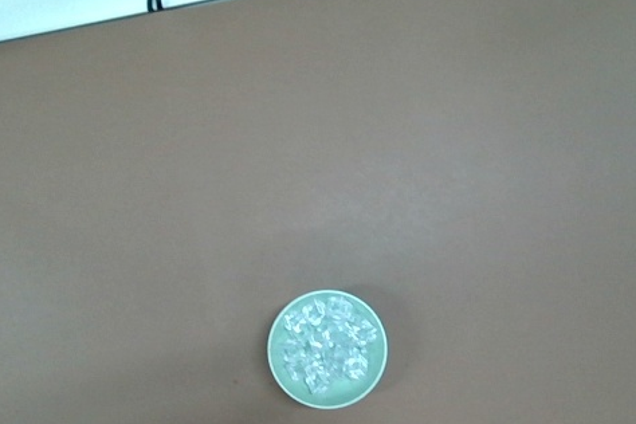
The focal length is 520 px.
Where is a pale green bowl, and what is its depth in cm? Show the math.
Position in the image: (345, 392)
Edges: (267, 349), (387, 349)
Apparent size = 387 − 267 = 120 px
Physical size ≈ 13.6 cm
Depth = focal length × physical size ÷ apparent size = 520 × 13.6 ÷ 120 = 58.9 cm
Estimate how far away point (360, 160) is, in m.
0.62
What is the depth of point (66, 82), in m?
0.61
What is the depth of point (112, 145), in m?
0.61
